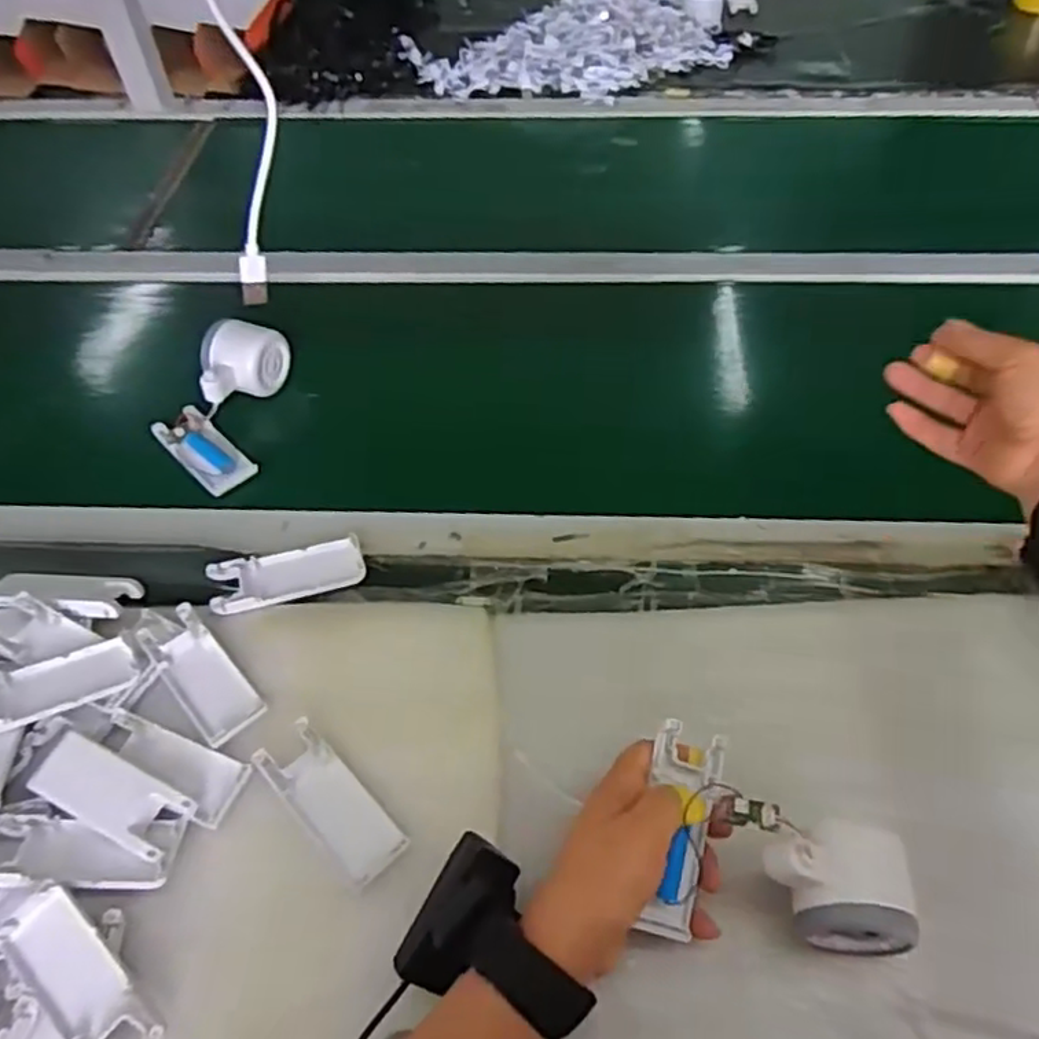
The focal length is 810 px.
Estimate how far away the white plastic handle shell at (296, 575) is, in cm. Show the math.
Edge pixels: (210, 601), (366, 570)
True size ≈ 11.3 cm
Size in pixels = sqrt((366 - 210)^2 + (601 - 570)^2) = 159 px
Depth = focal length * true size / size in pixels = 810 * 11.3 / 159 = 57.6 cm
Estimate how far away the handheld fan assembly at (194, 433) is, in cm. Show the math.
Edge pixels: (274, 329), (189, 475)
True size ≈ 14.0 cm
Size in pixels = sqrt((274 - 189)^2 + (475 - 329)^2) = 169 px
Depth = focal length * true size / size in pixels = 810 * 14.0 / 169 = 67.1 cm
